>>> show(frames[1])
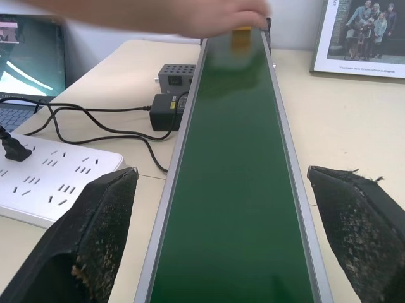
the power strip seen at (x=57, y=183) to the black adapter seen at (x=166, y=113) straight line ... 0.151 meters
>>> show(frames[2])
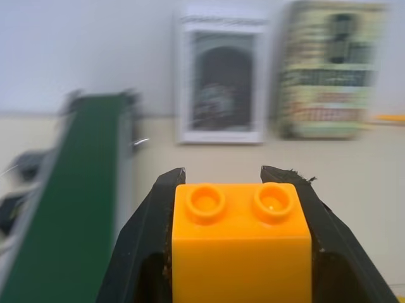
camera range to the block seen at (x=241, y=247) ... 0.059 meters
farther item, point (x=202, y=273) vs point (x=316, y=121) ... point (x=316, y=121)
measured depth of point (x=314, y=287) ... 0.063 meters
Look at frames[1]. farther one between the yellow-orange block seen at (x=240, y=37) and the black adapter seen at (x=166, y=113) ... the yellow-orange block
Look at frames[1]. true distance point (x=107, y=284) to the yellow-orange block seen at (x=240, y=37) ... 0.415 meters
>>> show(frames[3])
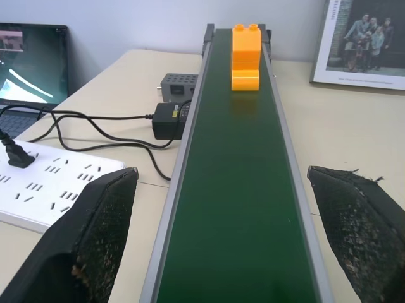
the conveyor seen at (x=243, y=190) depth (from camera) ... 0.183 meters
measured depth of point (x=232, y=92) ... 0.295 meters
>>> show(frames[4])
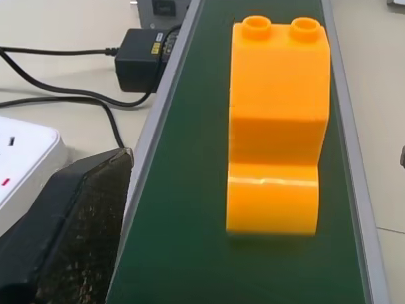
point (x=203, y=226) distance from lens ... 0.140 meters
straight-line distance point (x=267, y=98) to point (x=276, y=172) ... 0.029 meters
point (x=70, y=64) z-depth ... 0.358 meters
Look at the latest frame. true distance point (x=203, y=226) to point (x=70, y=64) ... 0.269 meters
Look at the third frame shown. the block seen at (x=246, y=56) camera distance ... 0.278 meters
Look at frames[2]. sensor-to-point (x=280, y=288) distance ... 0.060 meters
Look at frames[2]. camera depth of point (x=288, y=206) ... 0.064 meters
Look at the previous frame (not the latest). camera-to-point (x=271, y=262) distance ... 0.142 meters
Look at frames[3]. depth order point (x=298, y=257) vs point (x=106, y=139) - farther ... point (x=106, y=139)
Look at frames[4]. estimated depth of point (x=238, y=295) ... 0.124 meters
